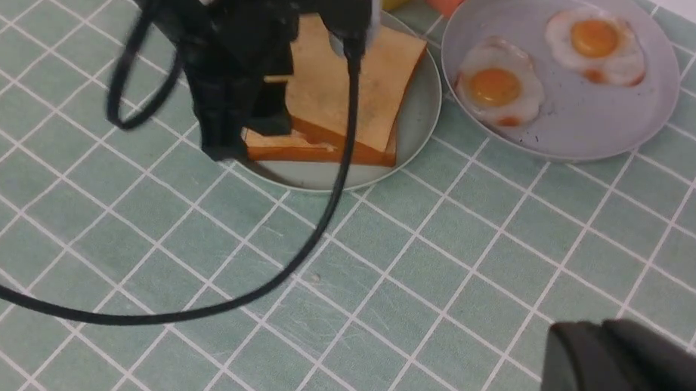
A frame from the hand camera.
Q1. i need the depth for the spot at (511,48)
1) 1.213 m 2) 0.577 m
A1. 2

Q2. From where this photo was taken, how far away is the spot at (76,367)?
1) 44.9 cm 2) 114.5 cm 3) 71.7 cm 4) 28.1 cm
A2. 1

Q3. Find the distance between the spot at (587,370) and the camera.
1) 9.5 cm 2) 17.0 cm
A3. 1

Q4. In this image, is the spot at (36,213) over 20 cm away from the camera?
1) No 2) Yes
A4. 2

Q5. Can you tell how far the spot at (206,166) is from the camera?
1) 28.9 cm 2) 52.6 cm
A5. 2

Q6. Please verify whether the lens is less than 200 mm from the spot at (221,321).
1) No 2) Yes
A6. 1

